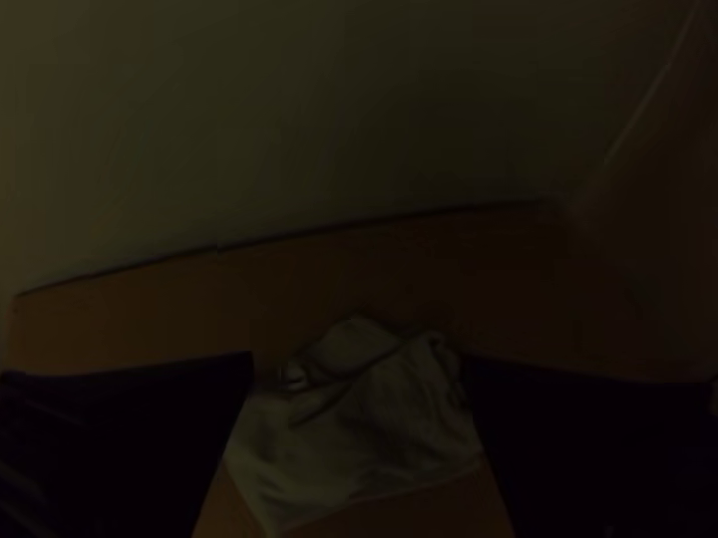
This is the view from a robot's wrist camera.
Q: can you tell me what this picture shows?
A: a very dim view of a crumpled pale piece of fabric on a brownish surface, with dark gripper fingers on either side and a plain wall behind.
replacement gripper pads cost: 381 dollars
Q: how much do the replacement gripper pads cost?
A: 381 dollars
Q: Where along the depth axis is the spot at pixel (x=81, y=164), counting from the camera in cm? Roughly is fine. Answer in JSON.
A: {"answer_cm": 31}
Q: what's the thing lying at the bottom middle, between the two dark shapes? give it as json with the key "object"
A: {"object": "crumpled light-colored cloth"}
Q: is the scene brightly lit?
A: no, it's very dark
